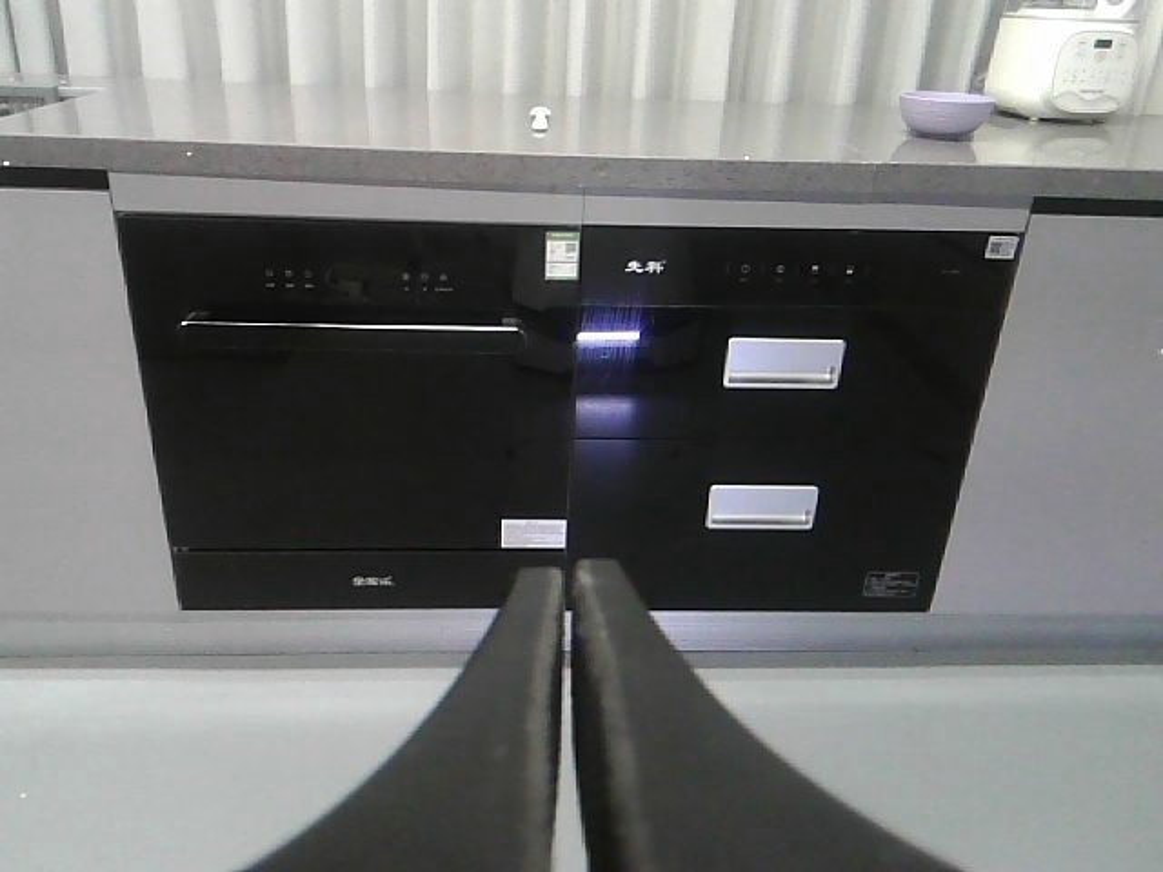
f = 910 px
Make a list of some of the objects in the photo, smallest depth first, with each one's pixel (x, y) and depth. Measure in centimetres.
1. black built-in oven: [344, 413]; 126.3 cm
2. purple bowl: [931, 113]; 130.3 cm
3. white rice cooker: [1051, 59]; 151.1 cm

